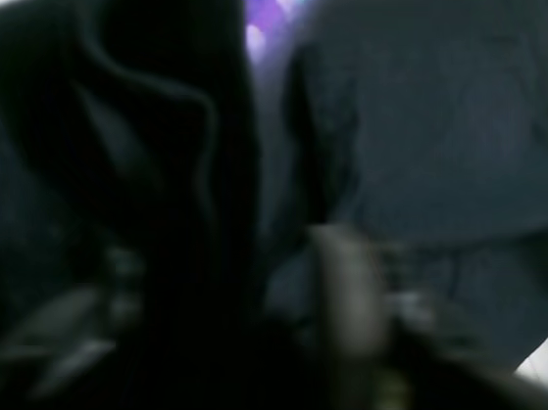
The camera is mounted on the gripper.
[INFO] farther item, the spot at x=367, y=137 vs the spot at x=0, y=106: spot at x=367, y=137
[INFO] the spot at x=415, y=22 depth estimate (m): 0.269
[INFO] the spot at x=509, y=207 z distance from camera (m): 0.269
[INFO] camera-to-spot at x=458, y=148 distance (m): 0.260
[INFO] the spot at x=373, y=175 camera distance (m): 0.225
[INFO] range to the spot at x=341, y=10 (m): 0.244
[INFO] Euclidean the spot at x=509, y=207–the spot at x=415, y=22 (m): 0.101
